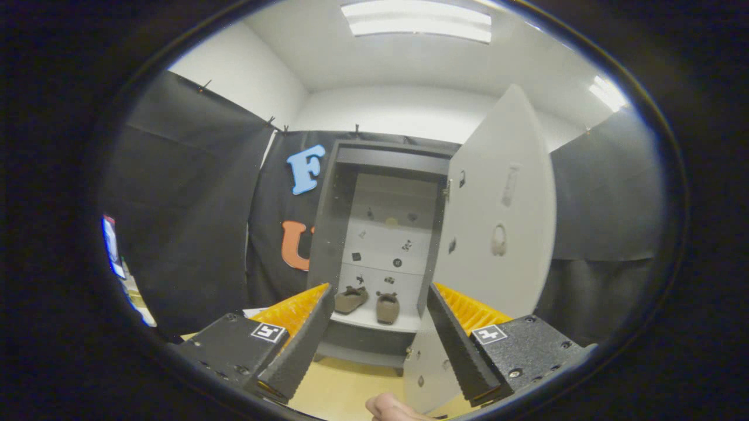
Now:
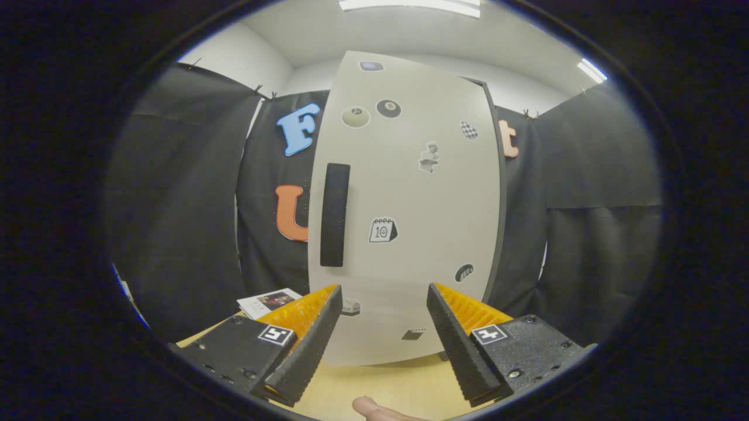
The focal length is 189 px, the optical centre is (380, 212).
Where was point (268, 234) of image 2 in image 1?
[274, 260]
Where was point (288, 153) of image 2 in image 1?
[295, 192]
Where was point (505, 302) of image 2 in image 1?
hidden
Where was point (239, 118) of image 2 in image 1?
[253, 150]
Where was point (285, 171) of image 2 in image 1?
[292, 208]
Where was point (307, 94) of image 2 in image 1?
[315, 133]
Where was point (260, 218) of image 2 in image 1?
[267, 246]
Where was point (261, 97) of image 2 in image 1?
[274, 129]
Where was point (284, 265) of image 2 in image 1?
[285, 286]
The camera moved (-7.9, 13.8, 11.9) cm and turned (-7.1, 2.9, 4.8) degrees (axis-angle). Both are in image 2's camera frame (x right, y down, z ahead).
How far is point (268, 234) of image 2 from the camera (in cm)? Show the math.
Same point in image 1: (274, 260)
Lens distortion: too large to triangulate
Depth by eye ≈ 87.3 cm
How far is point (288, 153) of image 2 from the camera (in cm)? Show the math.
Same point in image 1: (295, 192)
Lens distortion: too large to triangulate
Depth by eye ≈ 88.7 cm
